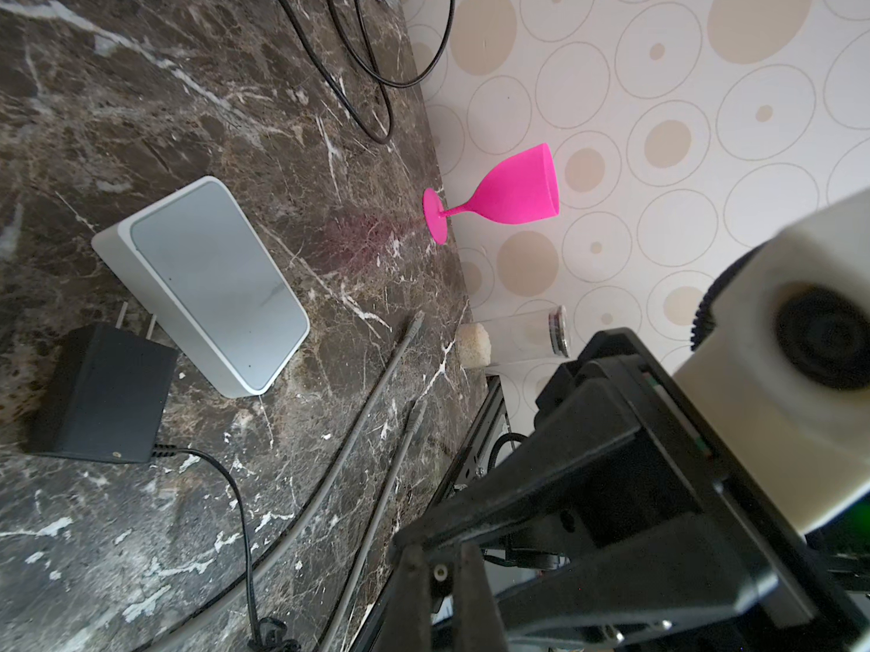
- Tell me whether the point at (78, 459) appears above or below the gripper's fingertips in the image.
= above
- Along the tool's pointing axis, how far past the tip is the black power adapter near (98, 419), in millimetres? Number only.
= 65
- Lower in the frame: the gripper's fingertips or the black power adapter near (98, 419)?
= the gripper's fingertips
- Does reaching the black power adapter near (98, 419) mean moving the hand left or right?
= left
